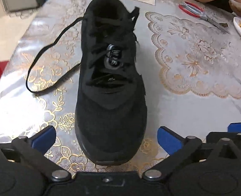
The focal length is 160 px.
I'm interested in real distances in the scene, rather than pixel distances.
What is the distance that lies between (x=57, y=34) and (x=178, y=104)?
306 millimetres

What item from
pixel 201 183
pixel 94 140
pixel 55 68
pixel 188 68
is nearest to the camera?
pixel 201 183

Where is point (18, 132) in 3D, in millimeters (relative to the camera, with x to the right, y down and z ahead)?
(-162, 59, 210)

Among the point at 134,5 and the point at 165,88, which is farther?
the point at 134,5

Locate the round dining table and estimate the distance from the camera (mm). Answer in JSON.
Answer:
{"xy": [176, 102], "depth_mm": 278}

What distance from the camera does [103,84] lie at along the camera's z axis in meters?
0.181

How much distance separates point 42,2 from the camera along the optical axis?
1.210 m

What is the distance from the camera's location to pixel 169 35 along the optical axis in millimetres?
379

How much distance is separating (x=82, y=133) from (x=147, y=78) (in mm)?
172

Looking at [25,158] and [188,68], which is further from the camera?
[188,68]

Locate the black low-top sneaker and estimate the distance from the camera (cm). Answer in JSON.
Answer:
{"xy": [111, 93], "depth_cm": 17.8}

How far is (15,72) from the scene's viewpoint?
10.34 inches

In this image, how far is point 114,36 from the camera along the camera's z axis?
19.7 cm

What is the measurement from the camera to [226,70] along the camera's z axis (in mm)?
347

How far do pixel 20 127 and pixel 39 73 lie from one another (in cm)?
11.3

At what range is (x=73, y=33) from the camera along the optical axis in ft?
1.102

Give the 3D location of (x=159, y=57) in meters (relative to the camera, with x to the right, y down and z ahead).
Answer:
(0.087, -0.088, 0.330)

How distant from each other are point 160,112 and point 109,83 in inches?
4.81

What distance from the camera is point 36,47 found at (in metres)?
0.302
